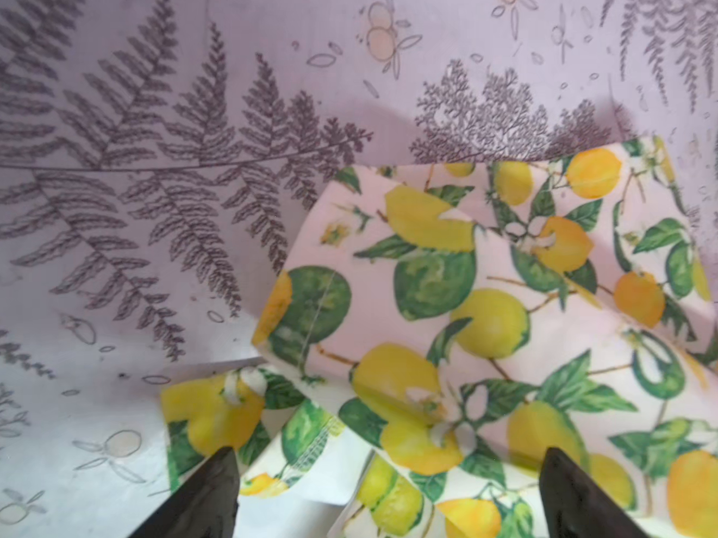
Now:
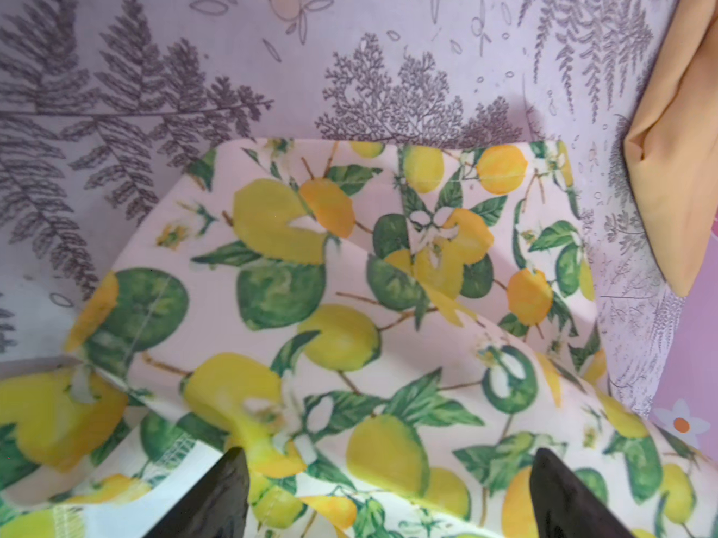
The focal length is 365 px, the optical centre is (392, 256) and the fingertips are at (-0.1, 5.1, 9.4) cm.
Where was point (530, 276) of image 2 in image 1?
[638, 279]
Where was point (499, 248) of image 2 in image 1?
[601, 252]
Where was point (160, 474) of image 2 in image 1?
[295, 476]
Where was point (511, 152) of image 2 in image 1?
[602, 155]
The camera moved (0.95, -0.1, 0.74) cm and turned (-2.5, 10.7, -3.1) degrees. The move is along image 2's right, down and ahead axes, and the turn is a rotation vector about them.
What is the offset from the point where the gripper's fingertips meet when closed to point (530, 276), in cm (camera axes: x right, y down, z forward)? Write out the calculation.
In image 1: (638, 279)
Lens distortion: small, but non-square pixels can throw off triangulation
Estimated depth ≈ 16.2 cm
Right of the camera = (x - centre x) · depth / focal length = (530 - 392) · 16.2 / 365 = 6.1 cm
Down from the camera = (y - centre y) · depth / focal length = (276 - 256) · 16.2 / 365 = 0.9 cm
Offset = (right, down, depth) - fingertips = (6.1, 0.9, 16.2) - (-0.1, 5.1, 9.4) = (6.2, -4.2, 6.8) cm
Would the fingertips close on that exact spot? no
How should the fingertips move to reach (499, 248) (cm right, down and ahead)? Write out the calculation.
In image 1: (601, 252)
Lens distortion: small, but non-square pixels can throw off triangulation
Estimated depth ≈ 15.8 cm
Right of the camera = (x - centre x) · depth / focal length = (499 - 392) · 15.8 / 365 = 4.6 cm
Down from the camera = (y - centre y) · depth / focal length = (248 - 256) · 15.8 / 365 = -0.3 cm
Offset = (right, down, depth) - fingertips = (4.6, -0.3, 15.8) - (-0.1, 5.1, 9.4) = (4.7, -5.4, 6.4) cm
Would the fingertips close on that exact spot? no
